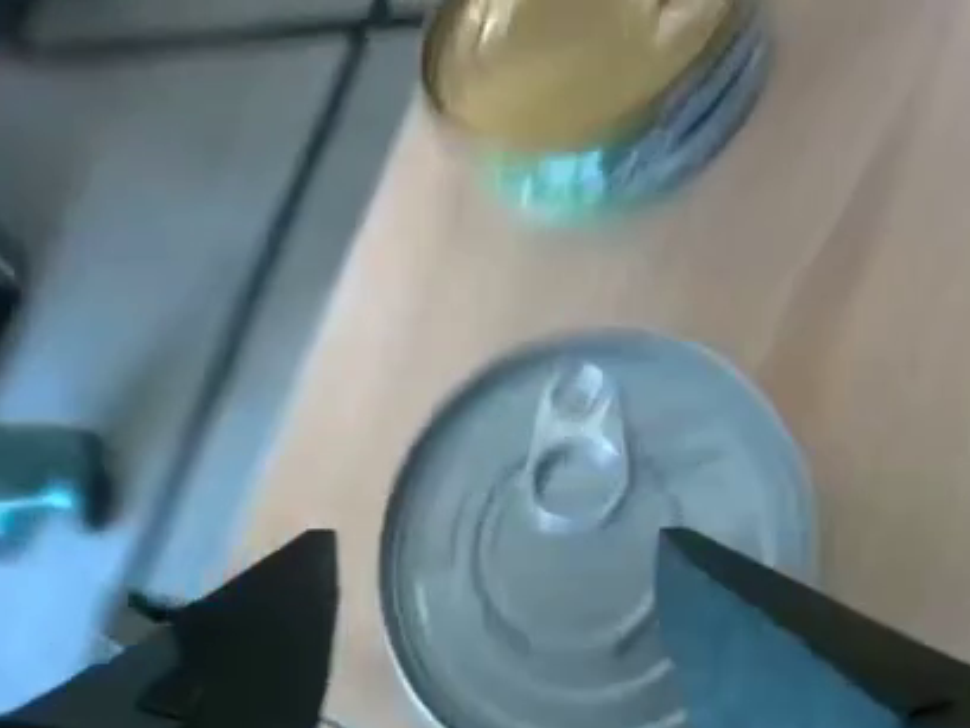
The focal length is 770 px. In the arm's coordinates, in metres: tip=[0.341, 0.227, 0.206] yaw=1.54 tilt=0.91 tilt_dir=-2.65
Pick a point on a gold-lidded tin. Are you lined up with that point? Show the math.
Gold-lidded tin: pixel (598, 93)
Going straight down, the gripper lands at: (627, 616)
Gap right in the image ≈ 0.009 m, after correcting for the viewing angle (in raw pixels, the point is left of the landing spot)
Gap up in the image ≈ 0.119 m
Image right, in the arm's axes = (cos(yaw), sin(yaw)) = (cos(1.54), sin(1.54)) = (0.031, 1.000)
Image up, in the arm's axes = (-sin(yaw), cos(yaw)) = (-1.000, 0.031)
Move = gap right × image right + gap up × image up = 0.009 × (0.031, 1.000) + 0.119 × (-1.000, 0.031) = (-0.119, 0.013) m
Goal = tip + move = (0.341, 0.227) + (-0.119, 0.013) = (0.222, 0.240) m
Length of the move = √((-0.119)² + 0.013²) = 0.120 m
Lined up (within 0.02 m)? 0.120 ≥ 0.02, so no
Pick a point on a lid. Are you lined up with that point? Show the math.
Lid: pixel (551, 69)
Going straight down, the gripper lands at: (627, 616)
Gap right in the image ≈ -0.001 m
Gap up in the image ≈ 0.131 m
Image right, in the arm's axes = (cos(yaw), sin(yaw)) = (cos(1.54), sin(1.54)) = (0.031, 1.000)
Image up, in the arm's axes = (-sin(yaw), cos(yaw)) = (-1.000, 0.031)
Move = gap right × image right + gap up × image up = -0.001 × (0.031, 1.000) + 0.131 × (-1.000, 0.031) = (-0.131, 0.003) m
Goal = tip + move = (0.341, 0.227) + (-0.131, 0.003) = (0.210, 0.230) m
Length of the move = √((-0.131)² + 0.003²) = 0.131 m
Lined up (within 0.02 m)? 0.131 ≥ 0.02, so no
